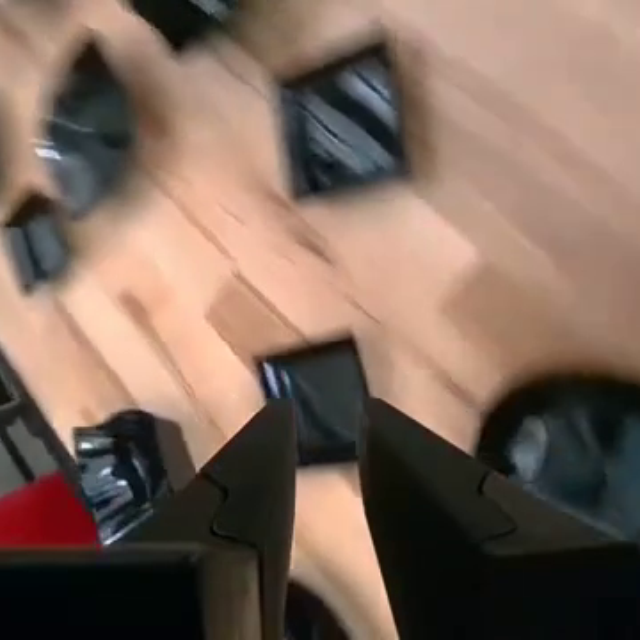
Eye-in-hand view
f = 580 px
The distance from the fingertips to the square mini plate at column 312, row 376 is 181 millimeters.
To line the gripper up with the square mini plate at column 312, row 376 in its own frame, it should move 5 millimeters right and 72 millimeters down.
